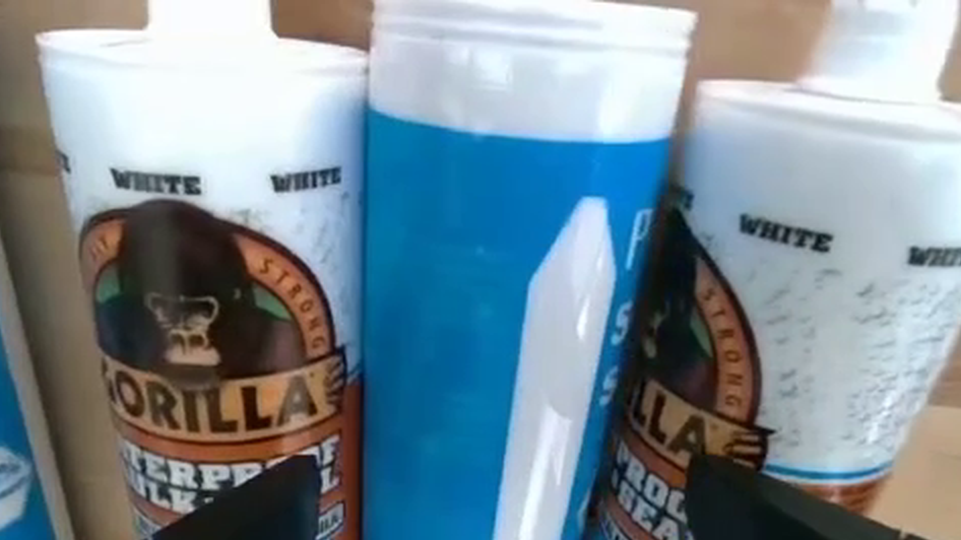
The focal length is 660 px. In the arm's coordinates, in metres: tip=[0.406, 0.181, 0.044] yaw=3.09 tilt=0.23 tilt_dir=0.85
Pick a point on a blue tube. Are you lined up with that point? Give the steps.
Blue tube: pixel (504, 407)
Going straight down, the gripper lands at: (516, 474)
Gap right in the image ≈ -0.003 m
Gap up in the image ≈ 0.013 m
Image right, in the arm's axes = (cos(yaw), sin(yaw)) = (cos(3.09), sin(3.09)) = (-0.999, 0.052)
Image up, in the arm's axes = (-sin(yaw), cos(yaw)) = (-0.052, -0.999)
Move = gap right * image right + gap up * image up = -0.003 * (-0.999, 0.052) + 0.013 * (-0.052, -0.999) = (0.002, -0.013) m
Goal = tip + move = (0.406, 0.181) + (0.002, -0.013) = (0.408, 0.168) m
Distance to move = sqrt(0.002^2 + (-0.013)^2) = 0.013 m
Lined up (within 0.02 m)? 0.013 < 0.02, so yes
